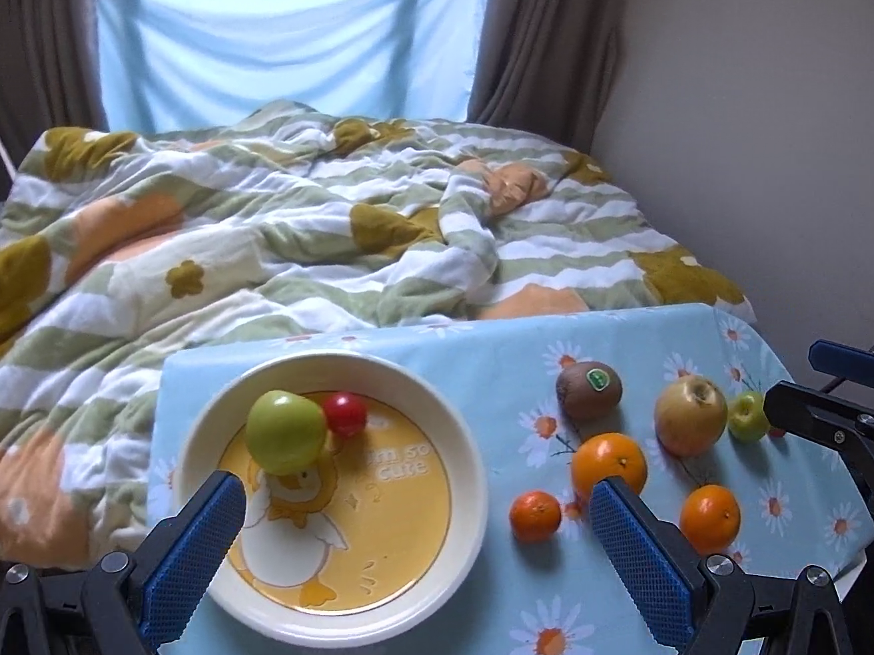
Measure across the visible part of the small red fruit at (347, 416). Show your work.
Physical size ≈ 3.1 cm
Edges: (338, 392), (355, 434)
Size in the image = √((355 - 338)² + (434 - 392)²) = 45 px
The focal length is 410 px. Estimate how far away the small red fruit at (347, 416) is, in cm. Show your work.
Distance from the camera = focal length × physical size / size in the image = 410 × 3.1 / 45 = 28.2 cm
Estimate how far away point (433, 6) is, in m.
1.004
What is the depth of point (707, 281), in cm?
62.1
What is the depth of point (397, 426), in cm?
29.7
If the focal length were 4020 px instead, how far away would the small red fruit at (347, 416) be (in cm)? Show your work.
Distance from the camera = focal length × physical size / size in the image = 4020 × 3.1 / 45 = 276.9 cm
